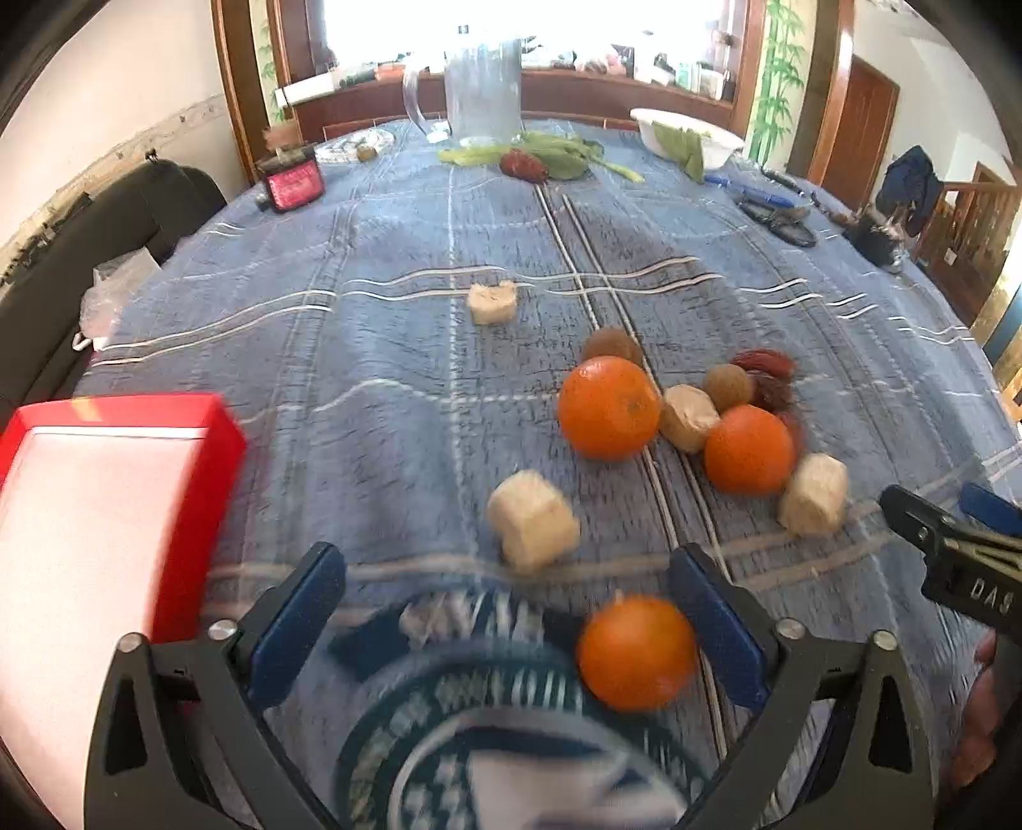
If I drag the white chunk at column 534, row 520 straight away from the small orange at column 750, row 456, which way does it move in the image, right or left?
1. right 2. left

2. left

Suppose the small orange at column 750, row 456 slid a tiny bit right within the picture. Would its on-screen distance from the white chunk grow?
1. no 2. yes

2. yes

